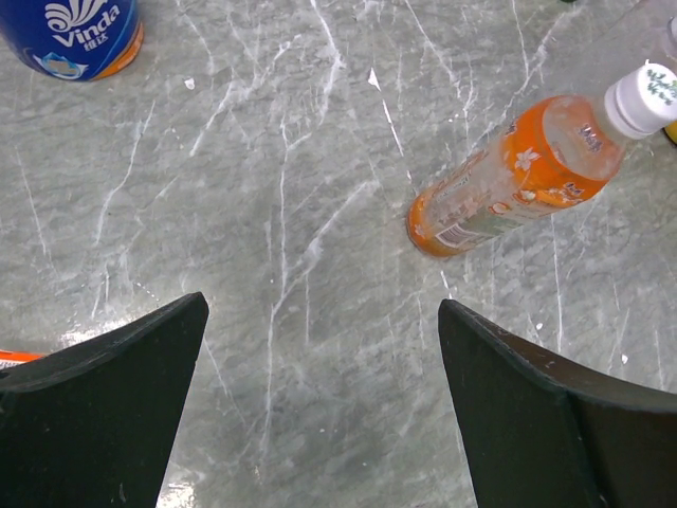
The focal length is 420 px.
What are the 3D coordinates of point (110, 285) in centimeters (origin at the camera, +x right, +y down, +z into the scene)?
(-17.1, 2.2, 31.1)

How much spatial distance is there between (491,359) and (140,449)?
0.296 ft

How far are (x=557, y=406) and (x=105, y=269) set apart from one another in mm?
323

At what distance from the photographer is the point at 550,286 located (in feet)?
1.376

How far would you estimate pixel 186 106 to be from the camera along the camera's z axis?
35.8 centimetres

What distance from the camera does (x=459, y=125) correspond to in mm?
435

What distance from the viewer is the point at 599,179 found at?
8.75 inches

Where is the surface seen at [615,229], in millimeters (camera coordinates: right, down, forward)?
(312, -31, 461)

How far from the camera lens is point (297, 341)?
339 mm

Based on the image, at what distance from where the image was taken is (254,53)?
0.388m

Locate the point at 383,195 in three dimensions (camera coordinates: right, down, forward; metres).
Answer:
(0.044, -0.058, 0.391)

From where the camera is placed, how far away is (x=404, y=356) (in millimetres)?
361

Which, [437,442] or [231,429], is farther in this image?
[437,442]

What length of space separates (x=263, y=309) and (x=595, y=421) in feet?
0.963

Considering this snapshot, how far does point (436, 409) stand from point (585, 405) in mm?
317

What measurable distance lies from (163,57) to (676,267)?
0.588 meters

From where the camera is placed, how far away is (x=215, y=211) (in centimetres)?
34.5

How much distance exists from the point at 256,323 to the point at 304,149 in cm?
16.2

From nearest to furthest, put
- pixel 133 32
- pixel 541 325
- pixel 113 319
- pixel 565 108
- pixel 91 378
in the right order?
pixel 91 378 < pixel 565 108 < pixel 113 319 < pixel 133 32 < pixel 541 325

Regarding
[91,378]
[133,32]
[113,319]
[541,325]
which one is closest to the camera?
[91,378]

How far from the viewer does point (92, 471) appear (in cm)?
8.4
